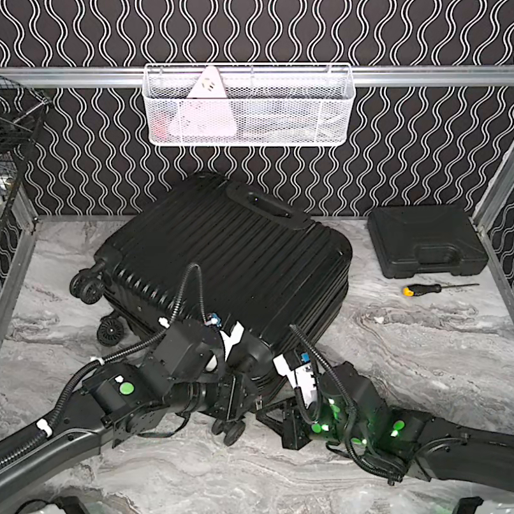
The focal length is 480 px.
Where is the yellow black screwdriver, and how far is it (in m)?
(408, 290), 1.064 m
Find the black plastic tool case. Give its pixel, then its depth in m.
(405, 240), 1.116 m
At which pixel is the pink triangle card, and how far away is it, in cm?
(206, 111), 87.5 cm
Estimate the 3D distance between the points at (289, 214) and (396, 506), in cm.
56.2
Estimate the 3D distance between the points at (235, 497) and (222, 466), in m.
0.06
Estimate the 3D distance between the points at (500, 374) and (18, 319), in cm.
101.6
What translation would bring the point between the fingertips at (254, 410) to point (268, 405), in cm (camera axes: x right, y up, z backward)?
2.1, 1.6, 3.0
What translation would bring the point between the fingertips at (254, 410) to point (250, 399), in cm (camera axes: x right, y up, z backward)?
-0.8, 3.8, 7.2
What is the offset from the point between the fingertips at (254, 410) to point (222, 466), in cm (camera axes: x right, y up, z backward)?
-5.4, -11.4, -4.8
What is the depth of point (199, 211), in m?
0.94
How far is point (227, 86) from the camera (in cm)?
94.0
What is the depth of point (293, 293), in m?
0.81
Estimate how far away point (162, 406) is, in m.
0.56
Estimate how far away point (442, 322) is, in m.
1.04
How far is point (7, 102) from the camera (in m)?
1.02
